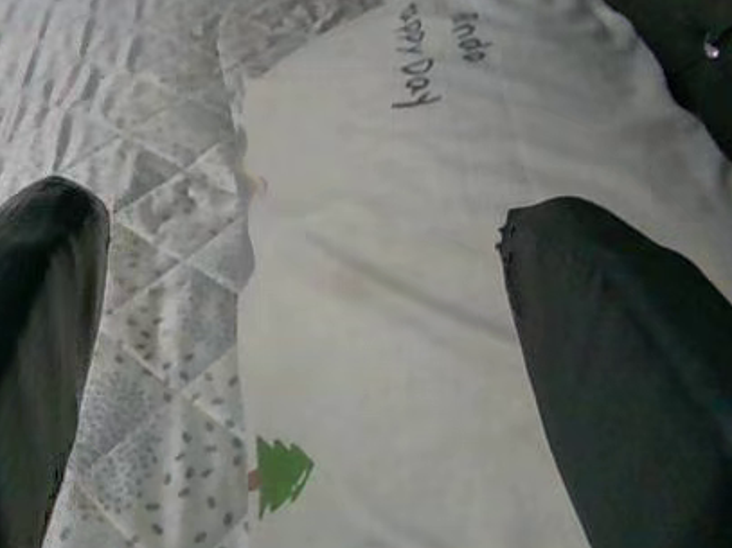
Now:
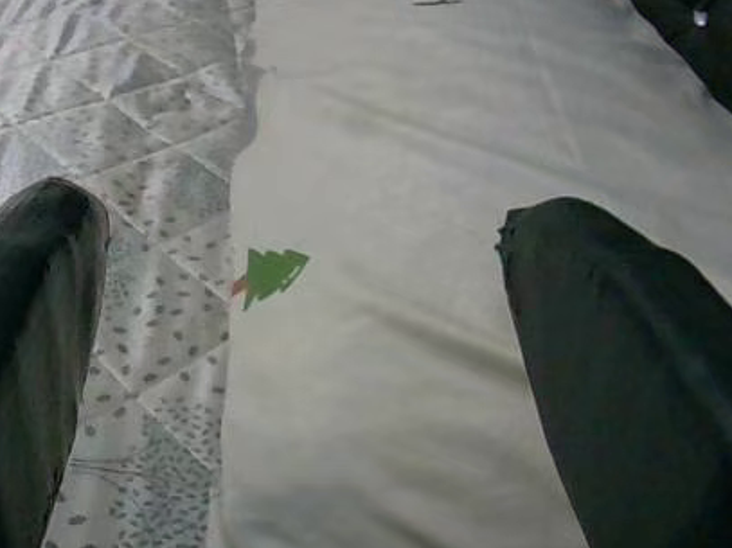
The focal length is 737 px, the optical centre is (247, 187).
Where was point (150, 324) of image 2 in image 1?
[181, 494]
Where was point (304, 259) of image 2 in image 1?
[310, 464]
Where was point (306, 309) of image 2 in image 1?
[318, 530]
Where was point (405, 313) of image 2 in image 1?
[416, 546]
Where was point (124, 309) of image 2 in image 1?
[155, 480]
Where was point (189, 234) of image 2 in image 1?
[210, 370]
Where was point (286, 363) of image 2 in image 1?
out of view
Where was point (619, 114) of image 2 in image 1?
hidden
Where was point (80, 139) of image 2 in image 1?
hidden
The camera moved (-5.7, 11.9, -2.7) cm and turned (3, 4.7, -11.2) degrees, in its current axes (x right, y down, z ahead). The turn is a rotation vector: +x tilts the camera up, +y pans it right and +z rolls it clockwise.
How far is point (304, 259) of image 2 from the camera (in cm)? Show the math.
In image 1: (310, 464)
Lens distortion: small
With the camera's turn undone = (310, 464) rotated by (-3, -4.7, 11.2) degrees = (191, 510)
Parallax in y = 510 - 259 = 251 px
Pixels from centre = 510 - 187 = 323 px
Depth = (focal length * move down - pixels from centre * move ahead) / parallax = (737 * 11.9 - 323 * (-2.7)) / 251 = (8770.3 - (-872.1)) / 251 = 9642.4 / 251 = 38.4 cm
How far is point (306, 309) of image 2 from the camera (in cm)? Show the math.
In image 1: (318, 530)
Lens distortion: small
With the camera's turn undone = (318, 530) rotated by (-3, -4.7, 11.2) degrees = (185, 579)
Parallax in y = 579 - 309 = 270 px
Pixels from centre = 579 - 187 = 392 px
Depth = (focal length * move down - pixels from centre * move ahead) / parallax = (737 * 11.9 - 392 * (-2.7)) / 270 = (8770.3 - (-1058.4)) / 270 = 9828.7 / 270 = 36.4 cm
